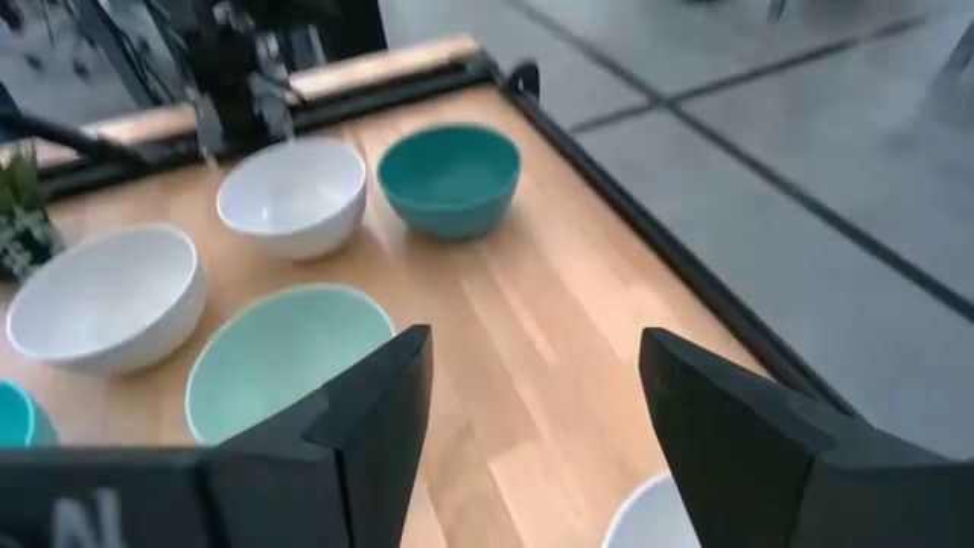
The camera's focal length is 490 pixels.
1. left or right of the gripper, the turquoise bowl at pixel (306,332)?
left
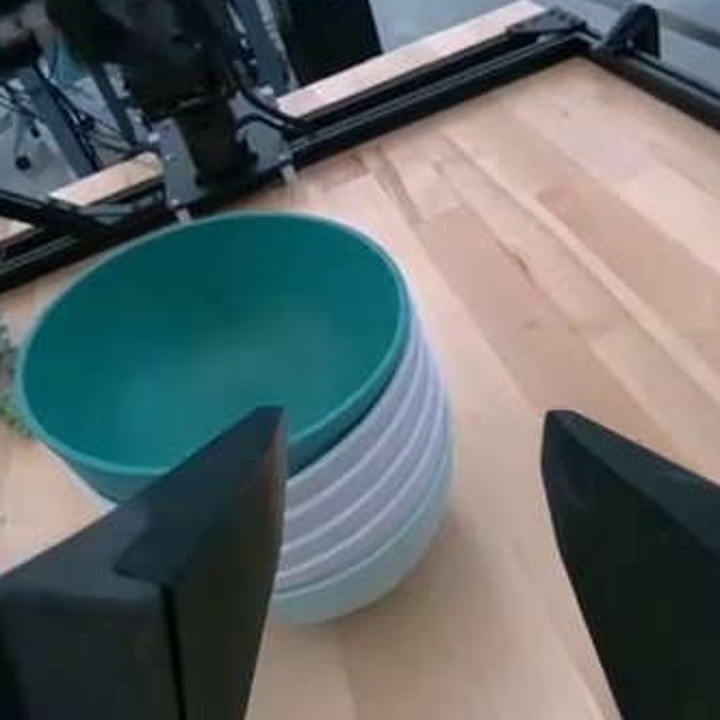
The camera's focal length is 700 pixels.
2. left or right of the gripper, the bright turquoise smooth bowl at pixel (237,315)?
left
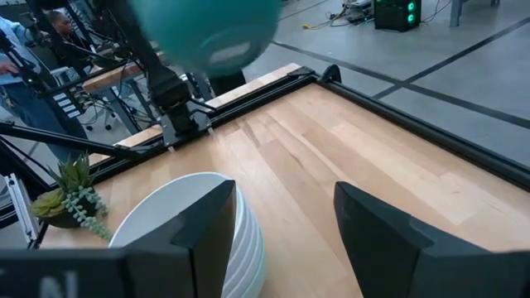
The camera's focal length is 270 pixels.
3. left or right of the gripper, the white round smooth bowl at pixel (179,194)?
left
